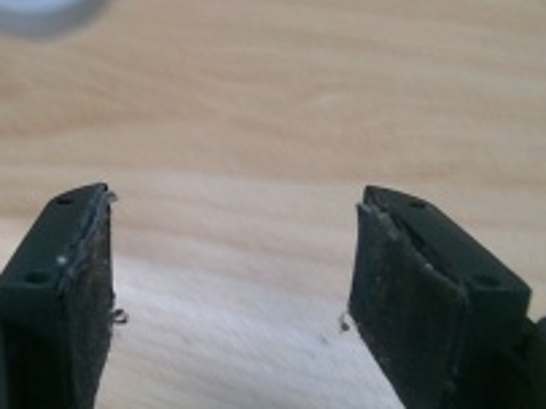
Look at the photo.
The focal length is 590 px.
The picture puts pixel (181, 103) at a depth of 18.9 cm.
With pixel (399, 369) set to zero depth, pixel (135, 216) sits at 6.8 cm.
The range from the camera to pixel (162, 114) is 18.6 cm.
Pixel (437, 162) lies at roughly 17.9 cm from the camera.
Of pixel (168, 316) and pixel (490, 138), the more distant from the viewpoint is pixel (490, 138).
